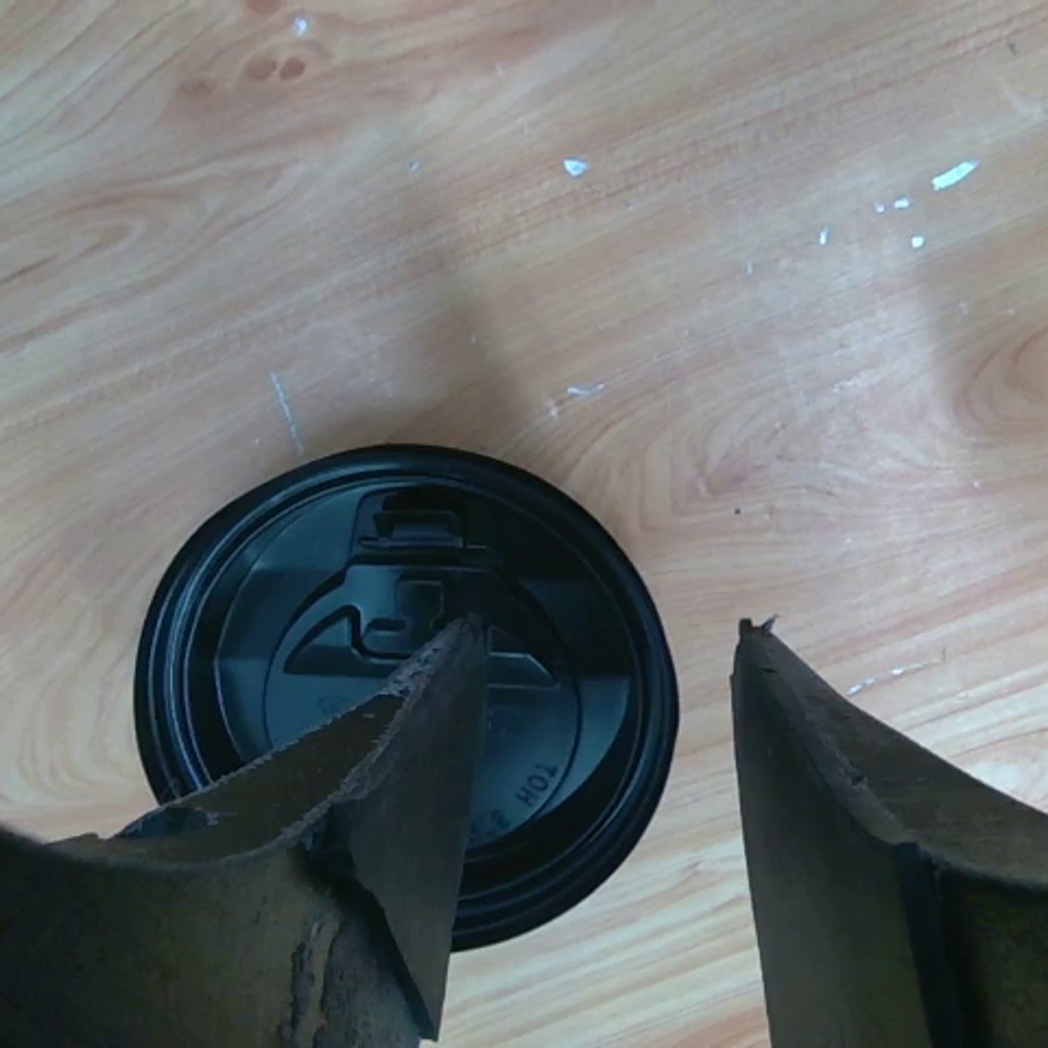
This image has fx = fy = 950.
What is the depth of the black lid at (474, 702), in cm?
16.5
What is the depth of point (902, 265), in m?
0.178
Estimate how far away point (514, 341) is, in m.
0.176
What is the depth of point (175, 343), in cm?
17.1
